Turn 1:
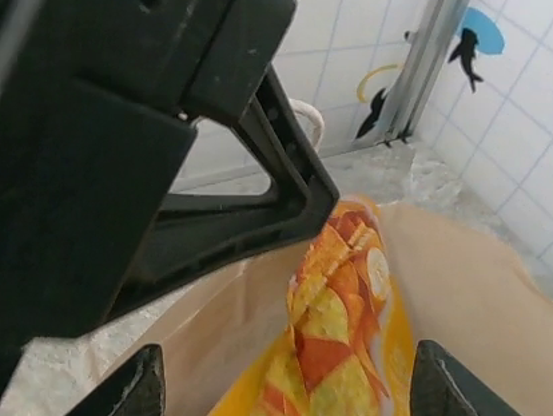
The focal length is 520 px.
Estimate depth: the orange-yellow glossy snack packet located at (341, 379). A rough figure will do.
About 174 mm.
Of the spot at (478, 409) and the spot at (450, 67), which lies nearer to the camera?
The spot at (478, 409).
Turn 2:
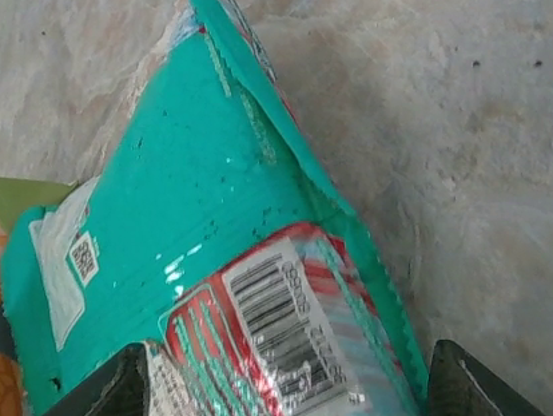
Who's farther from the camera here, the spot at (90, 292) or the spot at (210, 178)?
The spot at (90, 292).
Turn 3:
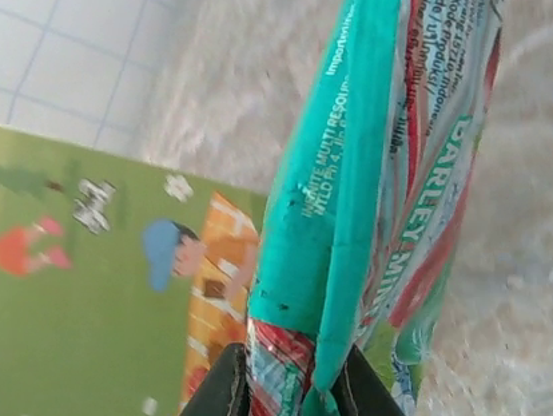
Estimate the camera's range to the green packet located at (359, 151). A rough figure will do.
About 72 mm.
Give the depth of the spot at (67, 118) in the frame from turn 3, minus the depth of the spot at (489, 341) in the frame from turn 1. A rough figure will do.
411 mm.
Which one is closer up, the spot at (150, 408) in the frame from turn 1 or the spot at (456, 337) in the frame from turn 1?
The spot at (150, 408) in the frame from turn 1.
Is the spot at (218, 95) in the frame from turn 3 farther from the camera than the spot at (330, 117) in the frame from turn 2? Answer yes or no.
Yes.
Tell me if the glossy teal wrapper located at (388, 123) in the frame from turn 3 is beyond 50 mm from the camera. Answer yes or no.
Yes.
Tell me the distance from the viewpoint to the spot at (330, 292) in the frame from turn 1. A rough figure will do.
About 185 mm.
